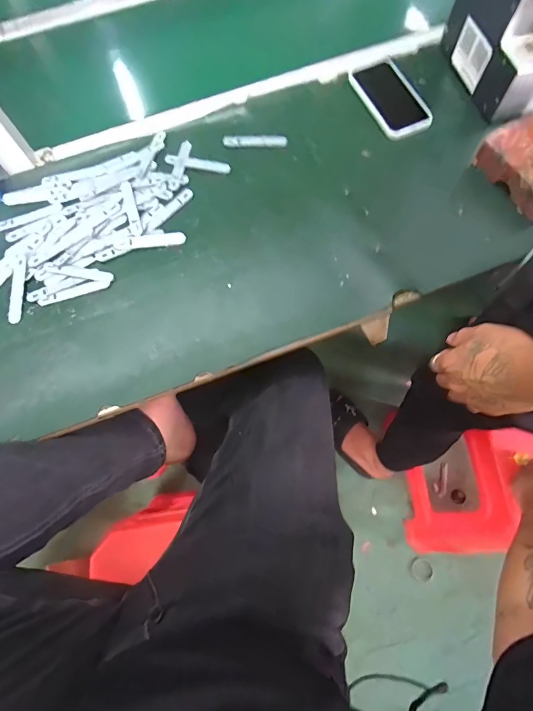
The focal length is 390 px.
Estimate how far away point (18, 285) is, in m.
0.50
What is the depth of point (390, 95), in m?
0.59
